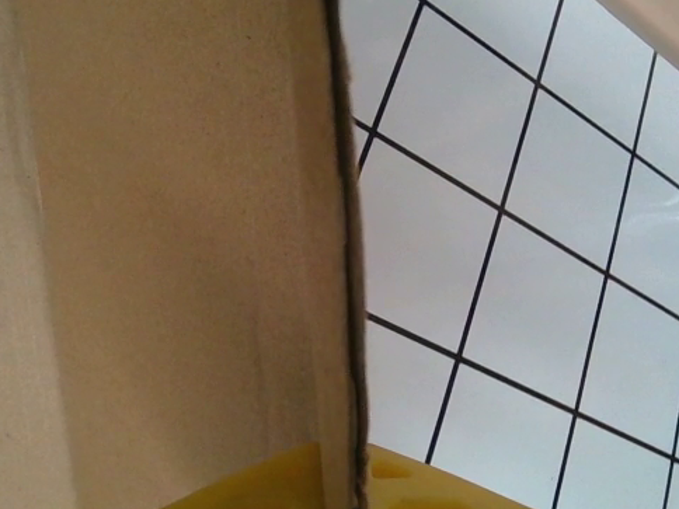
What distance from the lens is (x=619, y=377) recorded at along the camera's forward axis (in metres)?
0.381

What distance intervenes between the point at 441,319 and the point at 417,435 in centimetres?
6.7

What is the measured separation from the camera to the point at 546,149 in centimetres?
38.1

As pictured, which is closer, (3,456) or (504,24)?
(3,456)

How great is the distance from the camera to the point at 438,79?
0.349 meters

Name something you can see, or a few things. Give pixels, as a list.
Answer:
- upright cardboard panel (160, 208)

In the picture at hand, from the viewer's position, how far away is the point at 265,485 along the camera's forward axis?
0.073m

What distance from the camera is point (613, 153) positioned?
410mm

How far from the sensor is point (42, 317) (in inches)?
8.03

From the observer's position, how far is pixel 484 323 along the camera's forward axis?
338 millimetres

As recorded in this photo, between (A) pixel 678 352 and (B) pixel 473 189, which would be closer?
(B) pixel 473 189

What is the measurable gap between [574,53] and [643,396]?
25.0 centimetres

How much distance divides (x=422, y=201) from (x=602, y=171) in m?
0.159

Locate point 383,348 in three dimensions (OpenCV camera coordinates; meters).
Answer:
(0.024, 0.052, 0.306)

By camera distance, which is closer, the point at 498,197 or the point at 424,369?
the point at 424,369

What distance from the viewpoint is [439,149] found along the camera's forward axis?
342 mm

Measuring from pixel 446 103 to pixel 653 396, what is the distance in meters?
0.254

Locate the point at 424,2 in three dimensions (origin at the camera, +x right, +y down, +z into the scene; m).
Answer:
(0.053, -0.159, 0.353)
